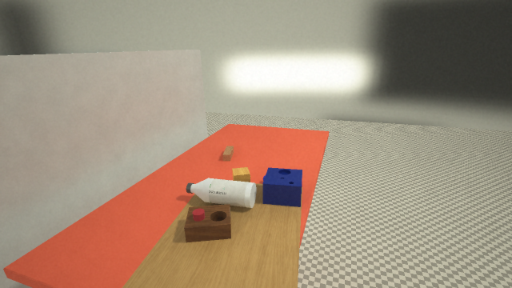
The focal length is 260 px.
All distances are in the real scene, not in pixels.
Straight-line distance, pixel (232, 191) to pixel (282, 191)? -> roughly 5.4 inches
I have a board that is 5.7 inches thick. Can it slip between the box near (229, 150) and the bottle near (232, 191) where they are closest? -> yep
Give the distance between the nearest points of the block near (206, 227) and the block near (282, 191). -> roughly 4.2 inches
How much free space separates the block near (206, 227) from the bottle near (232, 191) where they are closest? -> roughly 1.2 inches
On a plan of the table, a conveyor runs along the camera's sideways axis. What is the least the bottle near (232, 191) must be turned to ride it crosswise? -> roughly 75 degrees
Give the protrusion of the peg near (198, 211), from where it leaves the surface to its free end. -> roughly 0.7 inches
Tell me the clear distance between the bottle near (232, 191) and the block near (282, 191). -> roughly 0.9 inches
